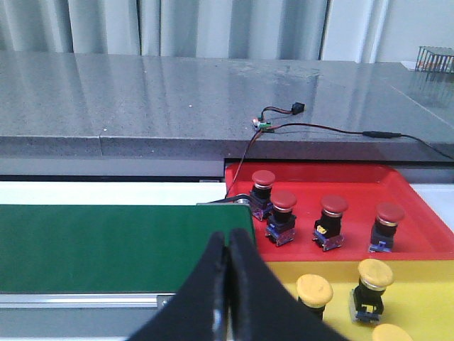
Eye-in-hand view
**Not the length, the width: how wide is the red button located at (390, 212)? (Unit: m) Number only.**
0.034

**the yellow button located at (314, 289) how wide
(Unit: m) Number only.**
0.036

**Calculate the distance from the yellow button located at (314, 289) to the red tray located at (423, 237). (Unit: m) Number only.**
0.280

